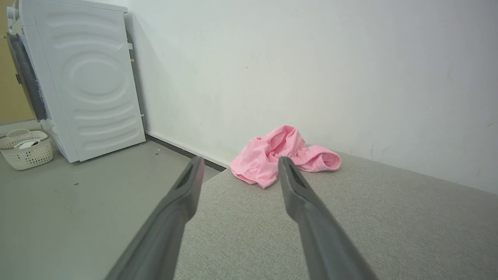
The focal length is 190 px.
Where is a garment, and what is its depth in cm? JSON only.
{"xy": [255, 164], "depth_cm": 40.6}
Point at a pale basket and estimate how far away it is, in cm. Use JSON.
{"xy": [33, 156], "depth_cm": 108.7}
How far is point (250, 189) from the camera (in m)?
0.373
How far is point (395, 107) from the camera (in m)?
0.553
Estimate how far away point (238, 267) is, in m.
0.241
